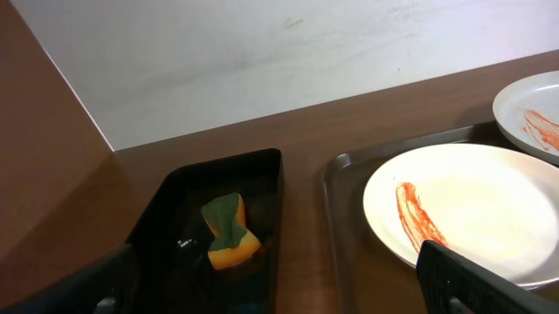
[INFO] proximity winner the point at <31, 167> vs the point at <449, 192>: point at <449, 192>
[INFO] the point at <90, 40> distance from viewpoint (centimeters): 57.4
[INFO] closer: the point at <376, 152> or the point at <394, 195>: point at <394, 195>
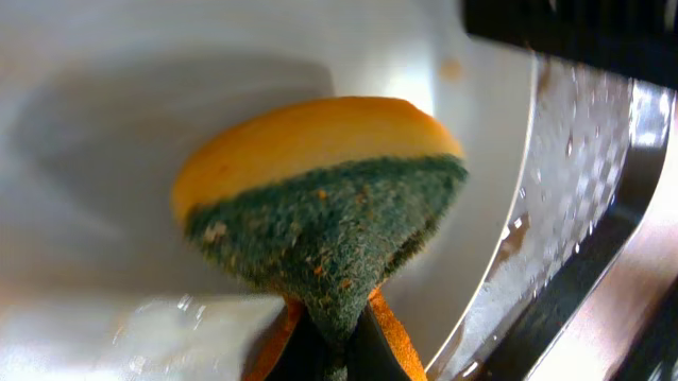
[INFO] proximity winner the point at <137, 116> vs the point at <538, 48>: point at <137, 116>
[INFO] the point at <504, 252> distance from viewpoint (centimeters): 16.1
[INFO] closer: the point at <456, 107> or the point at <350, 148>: point at <350, 148>
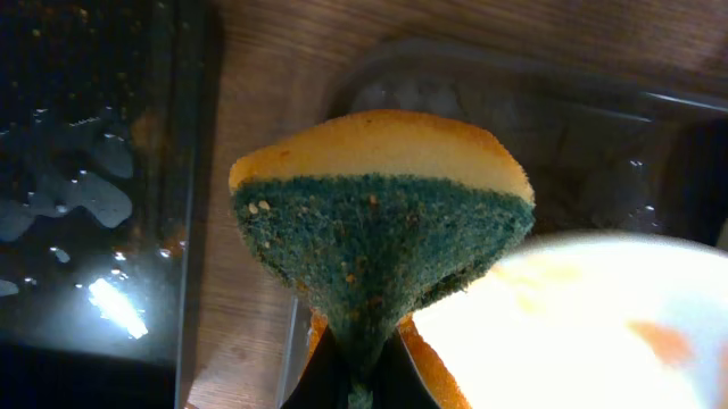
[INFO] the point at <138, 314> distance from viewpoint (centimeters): 23.4
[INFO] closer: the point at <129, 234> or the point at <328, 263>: point at <328, 263>
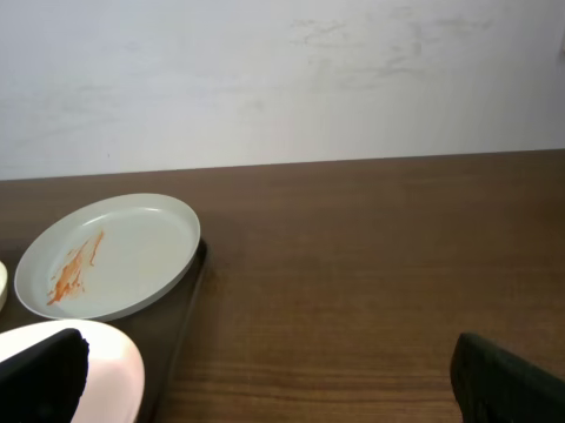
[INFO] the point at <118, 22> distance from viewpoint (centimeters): 53.1
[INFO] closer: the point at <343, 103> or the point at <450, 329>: point at <450, 329>
